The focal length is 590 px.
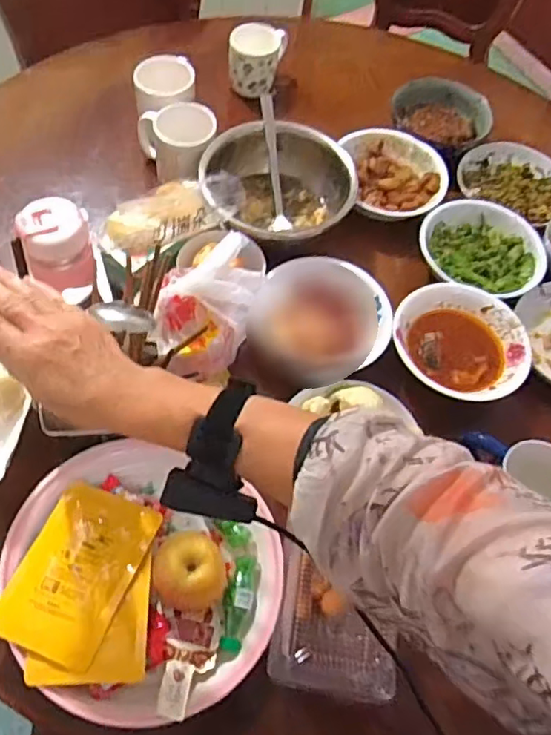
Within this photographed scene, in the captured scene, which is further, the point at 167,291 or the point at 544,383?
the point at 544,383

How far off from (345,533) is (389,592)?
0.04 m

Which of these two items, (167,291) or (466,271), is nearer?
(167,291)

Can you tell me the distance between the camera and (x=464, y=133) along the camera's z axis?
1.10m

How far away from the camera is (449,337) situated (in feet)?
2.73

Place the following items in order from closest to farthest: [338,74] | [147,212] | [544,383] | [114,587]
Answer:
1. [114,587]
2. [147,212]
3. [544,383]
4. [338,74]

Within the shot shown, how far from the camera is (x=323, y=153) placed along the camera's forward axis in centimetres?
91.0

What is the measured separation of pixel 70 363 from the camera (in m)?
0.41

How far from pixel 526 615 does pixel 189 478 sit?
0.24 m

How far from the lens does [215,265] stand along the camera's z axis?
0.69m

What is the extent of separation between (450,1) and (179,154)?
1.33 m

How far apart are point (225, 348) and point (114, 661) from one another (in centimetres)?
36.5

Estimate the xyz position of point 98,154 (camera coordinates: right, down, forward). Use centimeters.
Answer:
(-29.2, -33.8, 95.3)

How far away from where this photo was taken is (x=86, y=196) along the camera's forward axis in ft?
3.02

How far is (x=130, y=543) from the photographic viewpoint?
61.6 cm

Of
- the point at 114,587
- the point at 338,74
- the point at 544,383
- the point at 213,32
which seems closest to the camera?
the point at 114,587

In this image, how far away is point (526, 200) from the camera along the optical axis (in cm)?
105.1

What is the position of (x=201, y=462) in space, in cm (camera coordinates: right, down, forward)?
(-5.7, 7.2, 42.6)

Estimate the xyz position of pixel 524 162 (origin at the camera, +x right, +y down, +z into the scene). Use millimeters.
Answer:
(425, -350, 1101)

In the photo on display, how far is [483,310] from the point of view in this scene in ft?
2.85

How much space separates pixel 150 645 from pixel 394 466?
0.36m

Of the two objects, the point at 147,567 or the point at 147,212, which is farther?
the point at 147,212

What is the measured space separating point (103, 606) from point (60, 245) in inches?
16.62
